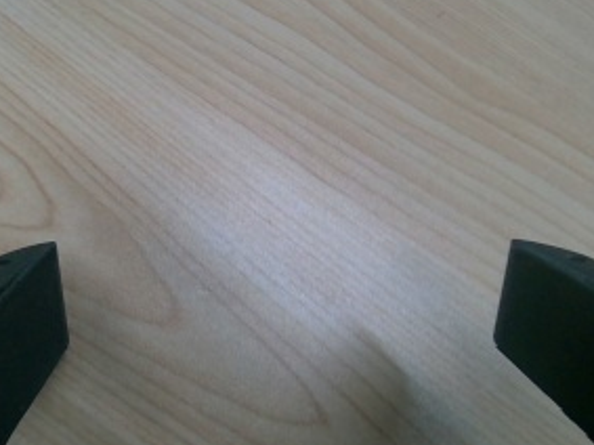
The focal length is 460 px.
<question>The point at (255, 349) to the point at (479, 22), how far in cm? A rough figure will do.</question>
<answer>It comes to 16 centimeters.</answer>
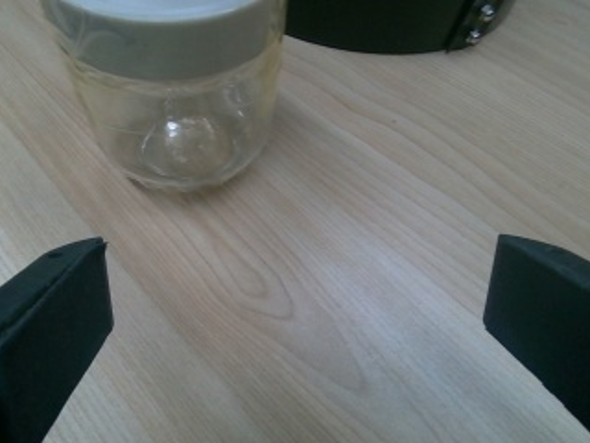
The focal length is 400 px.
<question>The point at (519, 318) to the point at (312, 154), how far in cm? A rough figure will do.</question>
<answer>It comes to 14 centimeters.</answer>
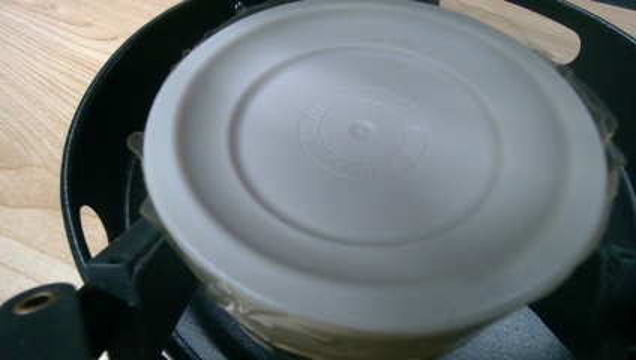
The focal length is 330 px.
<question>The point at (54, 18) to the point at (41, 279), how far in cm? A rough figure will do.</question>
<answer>It comes to 22 centimeters.</answer>
